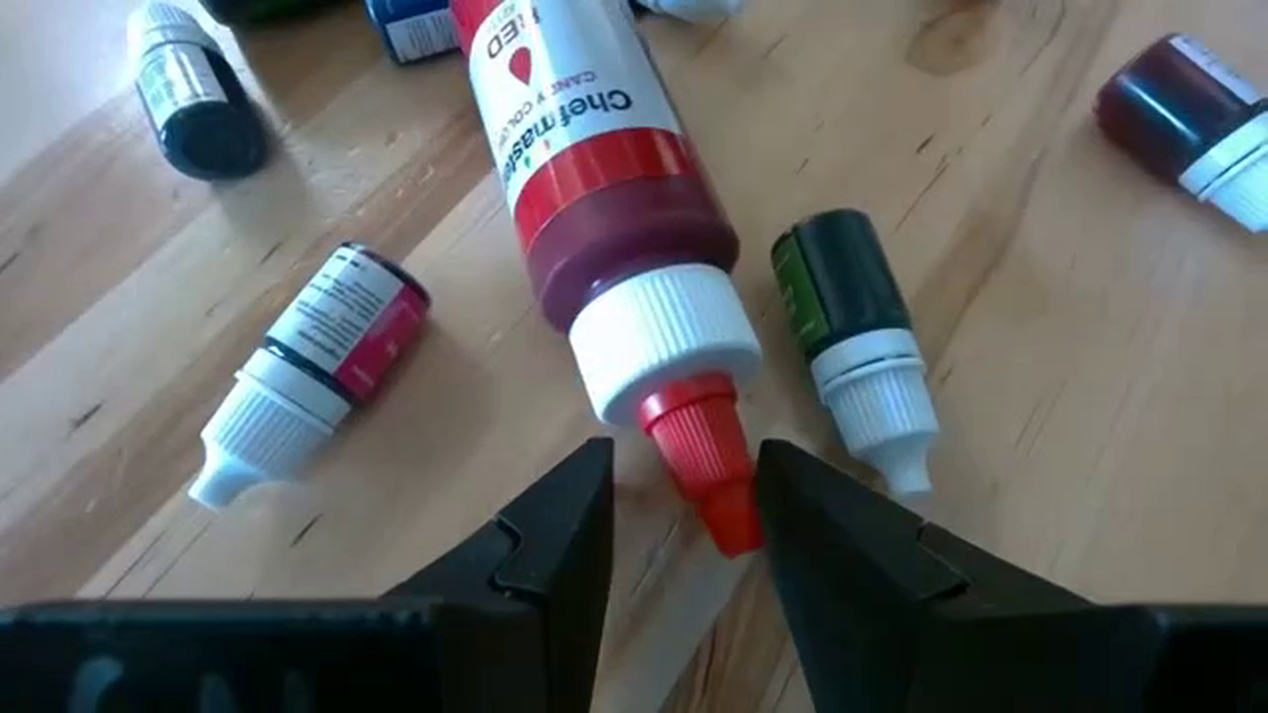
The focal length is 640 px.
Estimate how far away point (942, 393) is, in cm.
11.9
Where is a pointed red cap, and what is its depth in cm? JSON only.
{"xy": [706, 446], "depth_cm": 9.3}
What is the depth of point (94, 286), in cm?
13.1
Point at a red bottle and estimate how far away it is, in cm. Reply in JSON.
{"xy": [593, 179], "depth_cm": 9.8}
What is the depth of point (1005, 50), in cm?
15.3
